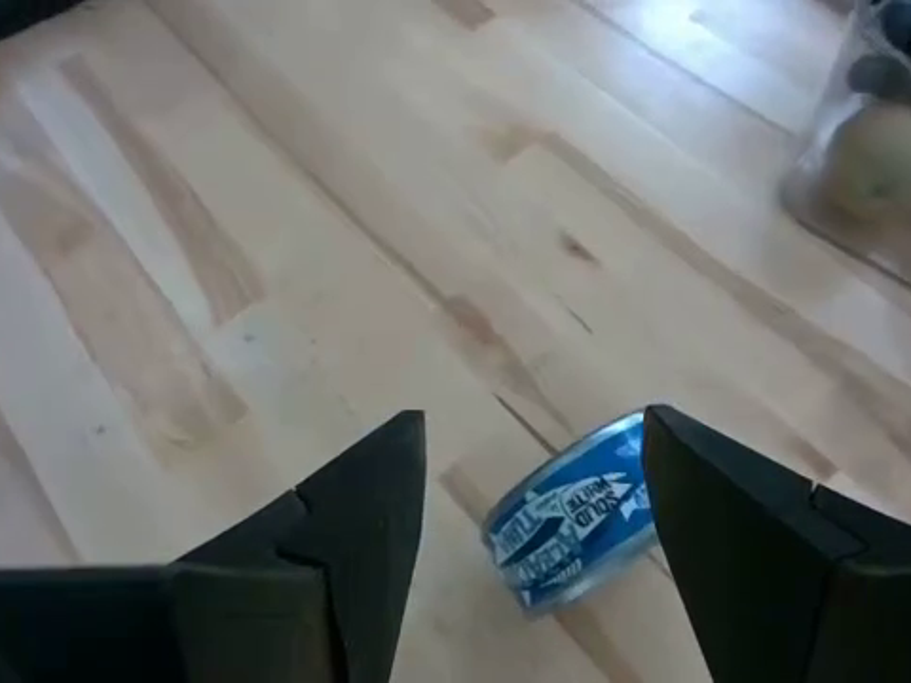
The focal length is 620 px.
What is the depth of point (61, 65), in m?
0.388
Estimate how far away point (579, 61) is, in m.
0.375
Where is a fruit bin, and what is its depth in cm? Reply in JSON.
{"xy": [894, 236], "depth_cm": 30.3}
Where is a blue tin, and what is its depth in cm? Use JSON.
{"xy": [570, 528], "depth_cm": 17.6}
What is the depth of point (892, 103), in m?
0.276
